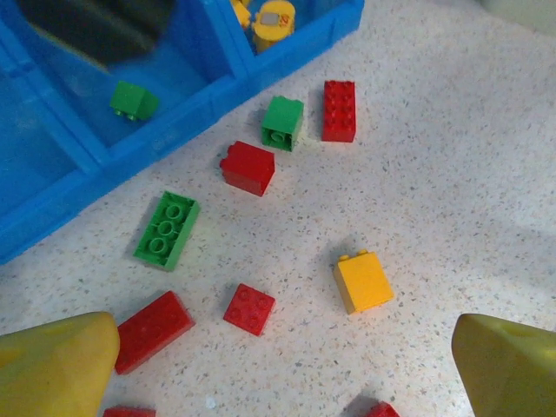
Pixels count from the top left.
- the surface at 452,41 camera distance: 16 in.
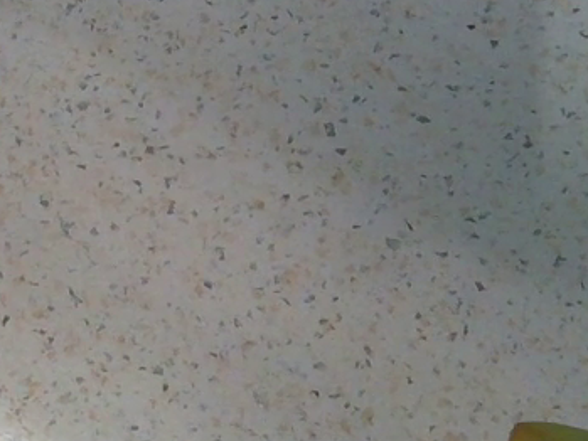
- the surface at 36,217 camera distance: 8 in.
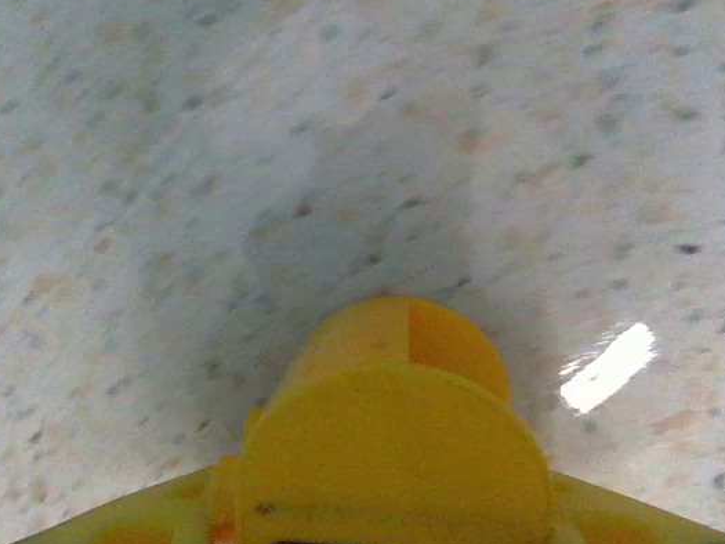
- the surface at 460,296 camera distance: 4 in.
